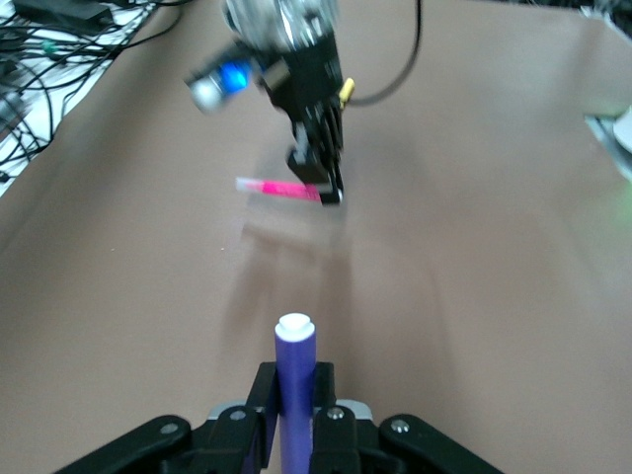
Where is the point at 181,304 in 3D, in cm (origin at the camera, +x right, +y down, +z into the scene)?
(-15.3, 7.0, 42.4)

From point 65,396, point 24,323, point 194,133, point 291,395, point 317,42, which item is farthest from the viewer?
point 194,133

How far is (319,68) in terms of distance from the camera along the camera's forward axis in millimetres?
348

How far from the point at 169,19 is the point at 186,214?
63.6cm

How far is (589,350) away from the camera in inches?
16.72

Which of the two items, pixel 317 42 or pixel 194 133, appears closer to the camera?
pixel 317 42

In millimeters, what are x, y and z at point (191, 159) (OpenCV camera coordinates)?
(-194, -124, 580)

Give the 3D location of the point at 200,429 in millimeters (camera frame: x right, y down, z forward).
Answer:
(-37, 59, 120)

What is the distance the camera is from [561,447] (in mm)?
358

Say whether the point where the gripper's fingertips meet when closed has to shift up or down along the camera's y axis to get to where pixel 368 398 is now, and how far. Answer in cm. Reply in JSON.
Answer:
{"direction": "down", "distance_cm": 9.2}

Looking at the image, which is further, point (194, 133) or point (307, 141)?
point (194, 133)

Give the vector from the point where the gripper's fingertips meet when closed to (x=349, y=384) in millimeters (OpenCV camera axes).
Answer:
(40, 81, 217)

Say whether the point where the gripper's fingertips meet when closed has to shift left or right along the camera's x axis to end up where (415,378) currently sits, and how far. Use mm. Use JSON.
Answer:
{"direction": "right", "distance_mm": 109}

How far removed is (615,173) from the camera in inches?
24.81

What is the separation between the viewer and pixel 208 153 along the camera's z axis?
0.591 metres

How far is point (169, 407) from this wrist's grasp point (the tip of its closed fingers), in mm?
249

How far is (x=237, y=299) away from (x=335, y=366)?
13.2 centimetres

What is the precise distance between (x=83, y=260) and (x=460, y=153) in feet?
1.879

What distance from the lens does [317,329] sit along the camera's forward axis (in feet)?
1.368

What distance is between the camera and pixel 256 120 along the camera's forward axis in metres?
0.655

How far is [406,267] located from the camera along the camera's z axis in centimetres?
48.1

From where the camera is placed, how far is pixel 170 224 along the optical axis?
1.626 ft

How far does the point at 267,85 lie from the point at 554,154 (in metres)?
0.545

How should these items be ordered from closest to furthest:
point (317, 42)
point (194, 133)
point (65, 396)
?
point (317, 42), point (65, 396), point (194, 133)

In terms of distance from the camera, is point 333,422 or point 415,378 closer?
point 333,422

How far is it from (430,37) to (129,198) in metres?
0.797

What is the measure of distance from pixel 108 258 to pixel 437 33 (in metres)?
0.906
